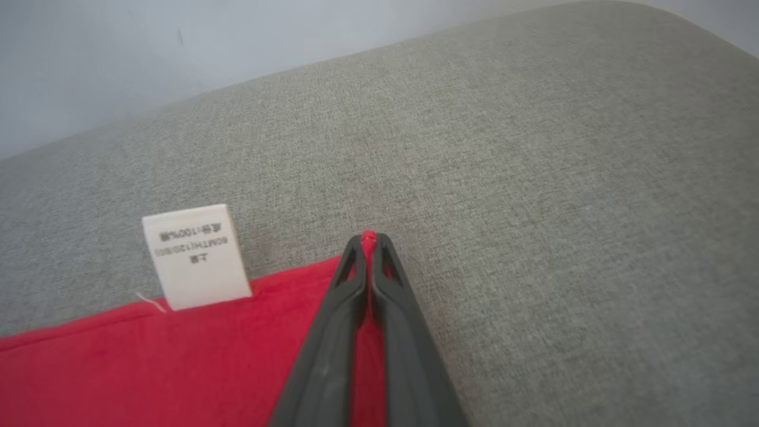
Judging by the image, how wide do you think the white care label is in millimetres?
approx. 24 millimetres
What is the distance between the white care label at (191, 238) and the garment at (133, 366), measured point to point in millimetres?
approx. 45 millimetres
